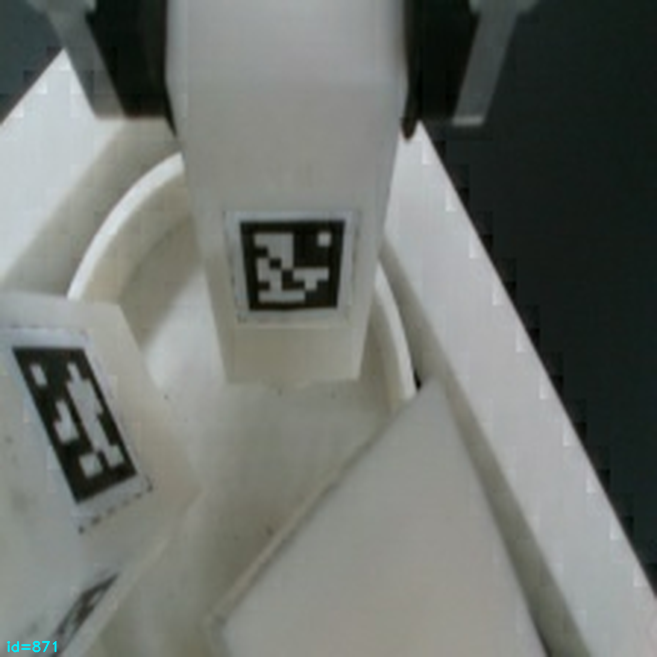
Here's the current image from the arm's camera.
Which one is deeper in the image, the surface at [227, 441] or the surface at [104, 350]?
The surface at [227, 441]
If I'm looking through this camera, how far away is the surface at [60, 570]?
~7.5 centimeters
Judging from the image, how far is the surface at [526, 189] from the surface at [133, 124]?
~13.4 centimeters
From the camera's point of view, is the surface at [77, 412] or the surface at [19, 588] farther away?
The surface at [77, 412]
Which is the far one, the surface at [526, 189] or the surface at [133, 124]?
The surface at [526, 189]
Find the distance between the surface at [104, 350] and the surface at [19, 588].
~4.6 centimeters
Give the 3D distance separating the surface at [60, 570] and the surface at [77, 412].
~2.3 centimeters
